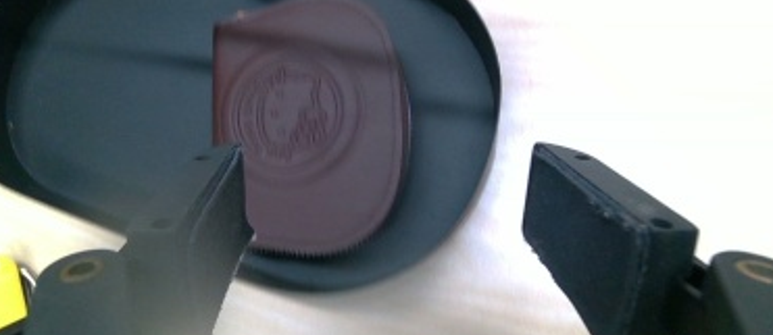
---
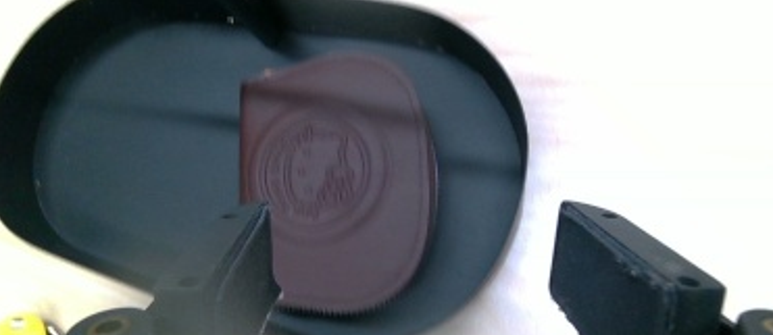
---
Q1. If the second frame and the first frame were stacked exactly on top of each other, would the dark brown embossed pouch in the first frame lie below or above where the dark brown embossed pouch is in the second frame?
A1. above

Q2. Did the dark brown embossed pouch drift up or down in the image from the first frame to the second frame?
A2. down

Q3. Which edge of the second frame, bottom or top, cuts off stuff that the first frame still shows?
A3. bottom

